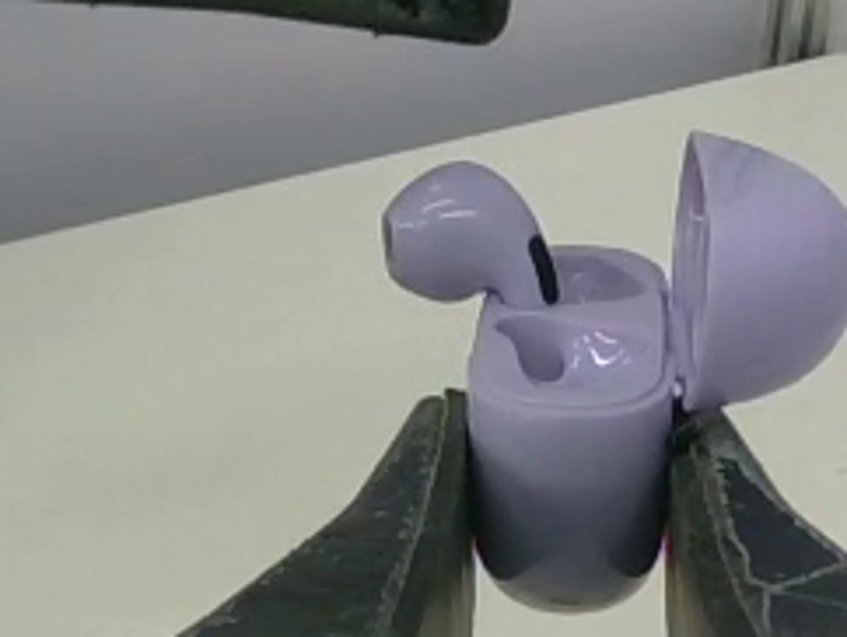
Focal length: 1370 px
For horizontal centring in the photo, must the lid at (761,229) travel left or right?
left
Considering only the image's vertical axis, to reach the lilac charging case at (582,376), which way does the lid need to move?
down
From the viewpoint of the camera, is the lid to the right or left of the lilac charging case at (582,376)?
right
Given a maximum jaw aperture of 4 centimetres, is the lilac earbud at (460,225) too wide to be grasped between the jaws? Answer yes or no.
no
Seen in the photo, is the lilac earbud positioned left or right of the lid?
left
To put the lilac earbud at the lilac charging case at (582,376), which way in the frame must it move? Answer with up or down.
down
